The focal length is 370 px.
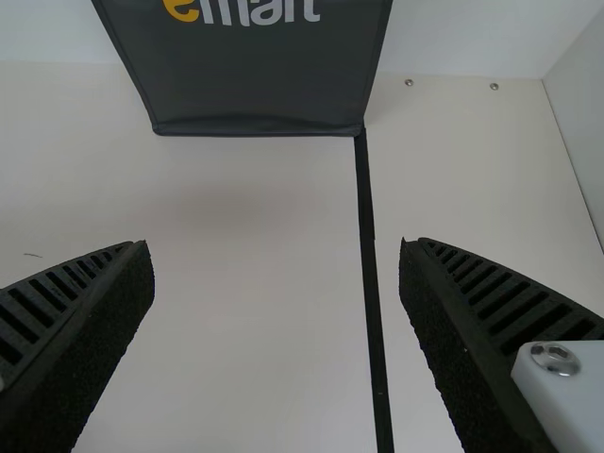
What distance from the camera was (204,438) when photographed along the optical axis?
0.368 meters

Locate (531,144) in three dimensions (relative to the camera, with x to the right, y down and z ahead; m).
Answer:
(0.342, -0.121, 0.548)

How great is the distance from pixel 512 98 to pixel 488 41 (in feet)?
0.335

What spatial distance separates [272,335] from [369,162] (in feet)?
0.878

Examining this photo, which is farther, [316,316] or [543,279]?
[543,279]

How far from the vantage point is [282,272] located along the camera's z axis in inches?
17.55

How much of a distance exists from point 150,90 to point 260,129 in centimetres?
14.6

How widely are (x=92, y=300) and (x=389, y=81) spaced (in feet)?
1.934

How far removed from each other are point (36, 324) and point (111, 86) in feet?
1.922

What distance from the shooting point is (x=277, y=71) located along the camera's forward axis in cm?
42.1

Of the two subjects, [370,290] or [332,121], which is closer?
[370,290]

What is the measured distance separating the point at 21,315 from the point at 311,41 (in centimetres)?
38.2

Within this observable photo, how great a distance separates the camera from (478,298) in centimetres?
8.6

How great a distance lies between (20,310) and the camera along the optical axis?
7.7cm

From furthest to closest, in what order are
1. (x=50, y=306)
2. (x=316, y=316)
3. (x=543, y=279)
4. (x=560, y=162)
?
(x=560, y=162)
(x=543, y=279)
(x=316, y=316)
(x=50, y=306)

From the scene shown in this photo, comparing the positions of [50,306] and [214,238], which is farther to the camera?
[214,238]

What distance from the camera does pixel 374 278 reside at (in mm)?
447

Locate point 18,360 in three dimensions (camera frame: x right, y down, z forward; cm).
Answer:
(-5.3, 2.5, 6.9)

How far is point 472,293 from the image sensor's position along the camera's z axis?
8.6 cm

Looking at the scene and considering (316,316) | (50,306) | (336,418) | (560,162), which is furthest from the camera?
(560,162)

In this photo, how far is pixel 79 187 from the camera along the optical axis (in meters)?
0.483

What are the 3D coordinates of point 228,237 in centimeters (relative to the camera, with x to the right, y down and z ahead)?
(-9.2, 1.4, 46.1)

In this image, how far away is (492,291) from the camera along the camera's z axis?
0.087m
